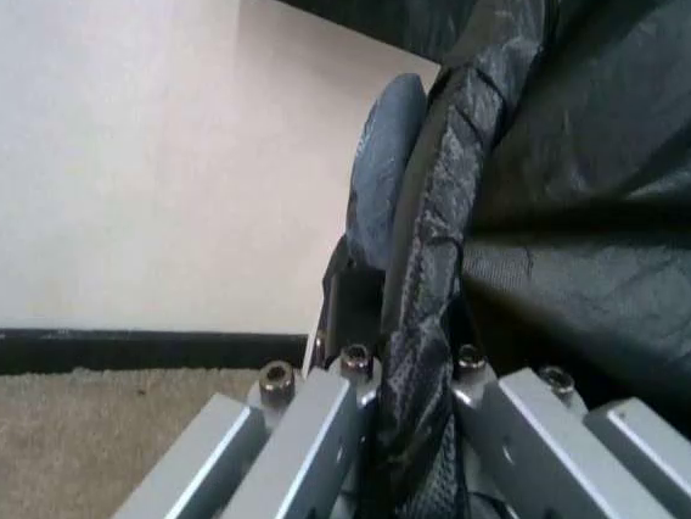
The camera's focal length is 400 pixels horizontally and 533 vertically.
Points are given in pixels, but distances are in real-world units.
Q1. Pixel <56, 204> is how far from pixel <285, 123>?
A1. 24.7 cm

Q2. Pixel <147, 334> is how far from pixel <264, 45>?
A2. 32.2 cm

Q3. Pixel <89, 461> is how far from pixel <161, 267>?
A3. 18.2 cm

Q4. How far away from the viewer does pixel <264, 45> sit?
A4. 40.9 cm

